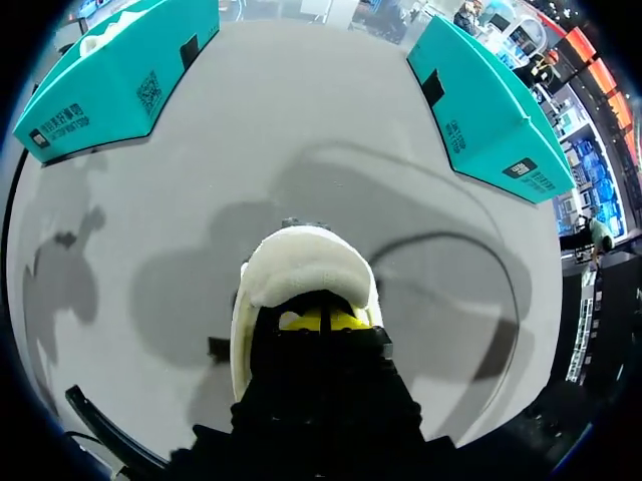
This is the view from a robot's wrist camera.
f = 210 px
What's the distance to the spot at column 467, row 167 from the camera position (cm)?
24.0 centimeters
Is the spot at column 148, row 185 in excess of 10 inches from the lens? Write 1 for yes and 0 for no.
0
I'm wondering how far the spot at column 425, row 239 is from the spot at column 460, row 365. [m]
0.177 meters
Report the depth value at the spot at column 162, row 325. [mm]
134 millimeters
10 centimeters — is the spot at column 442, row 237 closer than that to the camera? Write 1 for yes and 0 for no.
0
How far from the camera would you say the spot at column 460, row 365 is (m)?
0.191 meters
